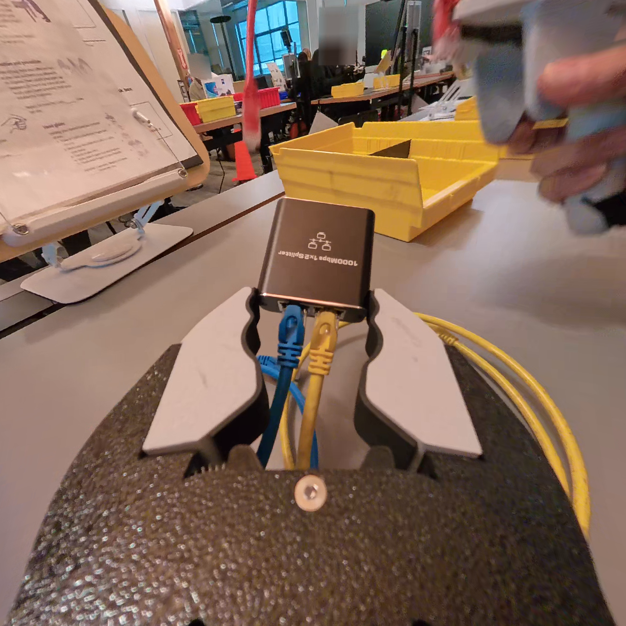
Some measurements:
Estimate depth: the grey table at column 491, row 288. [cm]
26.8 cm.
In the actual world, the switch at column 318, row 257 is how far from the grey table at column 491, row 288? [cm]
22.8 cm.
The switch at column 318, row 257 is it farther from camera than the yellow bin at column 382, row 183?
No.
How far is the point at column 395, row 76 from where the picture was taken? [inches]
119.6 in.
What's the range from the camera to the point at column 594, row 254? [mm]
287 mm.
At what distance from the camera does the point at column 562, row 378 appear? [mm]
187 mm.
